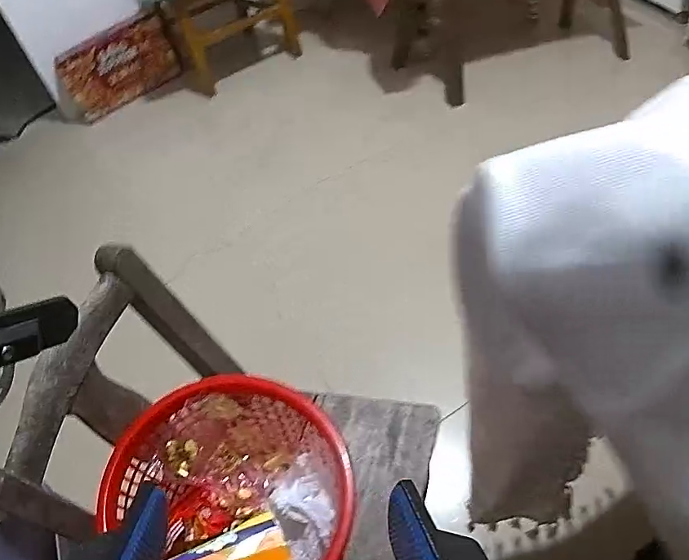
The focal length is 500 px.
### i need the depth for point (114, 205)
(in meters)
Around 1.251 m

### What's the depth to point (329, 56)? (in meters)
Around 1.579 m

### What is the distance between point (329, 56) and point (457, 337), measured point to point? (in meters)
Around 1.141 m

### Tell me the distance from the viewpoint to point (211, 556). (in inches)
Around 13.2 in

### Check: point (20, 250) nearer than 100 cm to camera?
No

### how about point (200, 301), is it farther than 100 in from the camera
No

